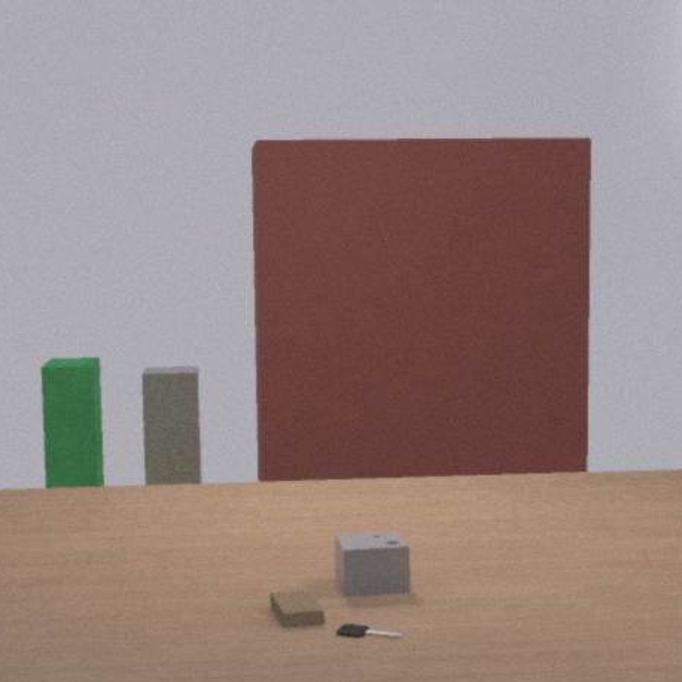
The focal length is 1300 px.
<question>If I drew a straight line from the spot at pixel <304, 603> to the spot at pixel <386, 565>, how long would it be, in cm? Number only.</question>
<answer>10.2</answer>
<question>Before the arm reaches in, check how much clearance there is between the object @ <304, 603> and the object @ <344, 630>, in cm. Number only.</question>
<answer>1.9</answer>
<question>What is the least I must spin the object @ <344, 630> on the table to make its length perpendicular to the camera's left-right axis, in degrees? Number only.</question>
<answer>68</answer>
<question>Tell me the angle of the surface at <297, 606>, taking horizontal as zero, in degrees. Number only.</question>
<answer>2</answer>
